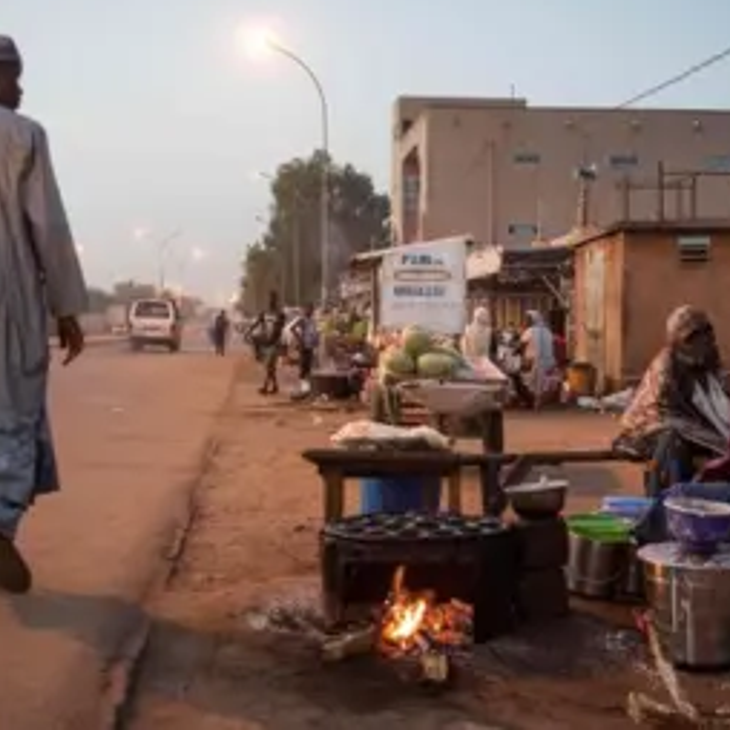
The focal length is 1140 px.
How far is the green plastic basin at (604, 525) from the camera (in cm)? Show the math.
Endpoints: (567, 521), (633, 530)
True size ≈ 33.8 cm
Size in pixels = sqrt((633 - 567)^2 + (530 - 521)^2) = 67 px
Depth = focal length * true size / size in pixels = 1140 * 33.8 / 67 = 575.1 cm
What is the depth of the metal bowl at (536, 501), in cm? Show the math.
Endpoints: (504, 494), (569, 485)
True size ≈ 29.5 cm
Size in pixels = sqrt((569 - 504)^2 + (494 - 485)^2) = 66 px
Depth = focal length * true size / size in pixels = 1140 * 29.5 / 66 = 509.5 cm
